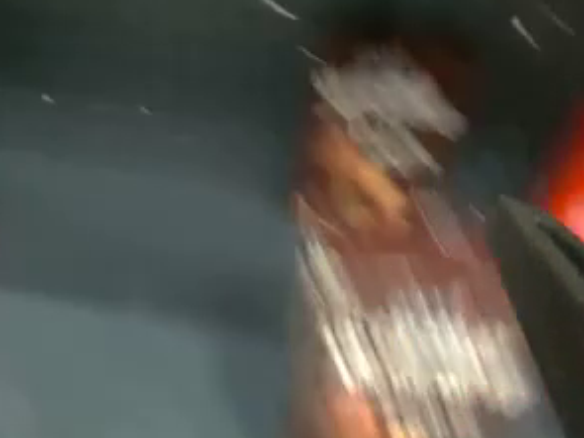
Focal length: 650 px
Input: Along the camera's depth axis, how much farther is the point at (x=185, y=429) than the point at (x=541, y=300)? Roughly is fine.
Output: 232 millimeters.
Input: Give me the depth of the point at (x=573, y=68). Roughly is fine.
Output: 461 millimeters.
Input: how far away is the point at (x=573, y=68) from the point at (x=157, y=92)
Roughly is fine.
Output: 289 millimeters.
Input: Judge whether the point at (x=236, y=387) lies more than 300 millimeters away from the camera. Yes or no?
Output: Yes.
Input: Where along the depth axis is the point at (x=129, y=4), counting from the camera? Roughly is fine.
Output: 438 millimeters.
Input: what's the real distance the point at (x=236, y=387) to the point at (x=129, y=4)
Roughly is fine.
Output: 267 millimeters.
Input: What is the depth value of the point at (x=571, y=52)? Roughly is fine.
Output: 453 millimeters.
Input: Please estimate how far the point at (x=571, y=52) lies from the point at (x=541, y=300). Roughly is fine.
Output: 388 millimeters.
